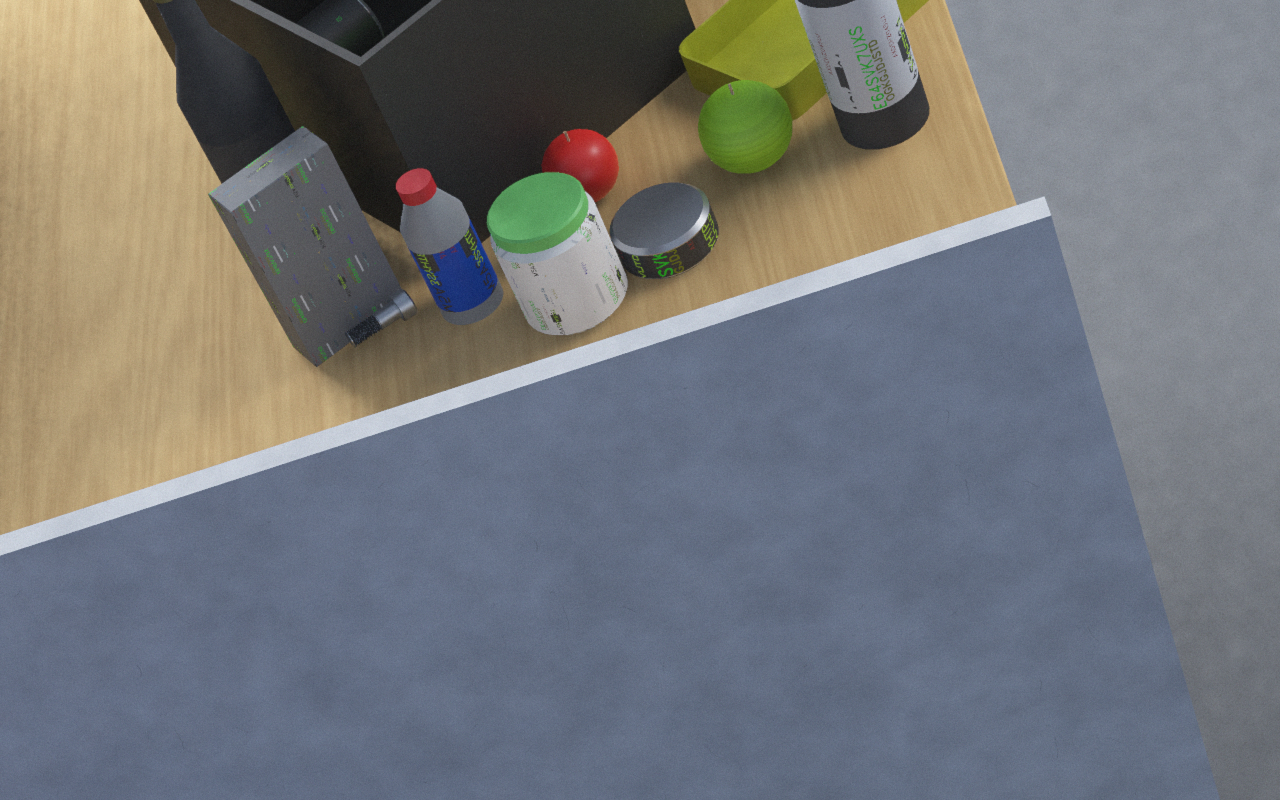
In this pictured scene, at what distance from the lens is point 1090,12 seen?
3.636 meters

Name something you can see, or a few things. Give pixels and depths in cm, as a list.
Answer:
- can [664,230]: 226.8 cm
- box [306,243]: 227.9 cm

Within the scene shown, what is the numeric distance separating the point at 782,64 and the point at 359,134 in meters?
0.371

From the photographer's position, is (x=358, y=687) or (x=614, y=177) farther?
(x=614, y=177)

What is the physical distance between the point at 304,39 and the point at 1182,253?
4.407 feet

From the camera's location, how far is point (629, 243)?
227.1cm

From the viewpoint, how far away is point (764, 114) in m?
2.292

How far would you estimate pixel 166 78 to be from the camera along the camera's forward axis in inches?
107.03

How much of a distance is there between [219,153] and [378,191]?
0.141 meters

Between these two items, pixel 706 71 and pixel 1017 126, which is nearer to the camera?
pixel 706 71

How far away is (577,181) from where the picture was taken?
7.317ft

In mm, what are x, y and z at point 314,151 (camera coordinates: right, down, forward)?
(-259, -198, 2246)

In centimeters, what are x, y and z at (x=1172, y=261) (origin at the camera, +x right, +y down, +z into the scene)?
(61.7, -16.1, 327.1)

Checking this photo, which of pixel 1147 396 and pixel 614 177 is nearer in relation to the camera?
pixel 614 177

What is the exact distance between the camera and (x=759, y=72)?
7.964 ft

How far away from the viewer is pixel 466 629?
79.40 inches

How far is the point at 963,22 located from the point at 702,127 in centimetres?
146.7

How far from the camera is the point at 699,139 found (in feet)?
7.854
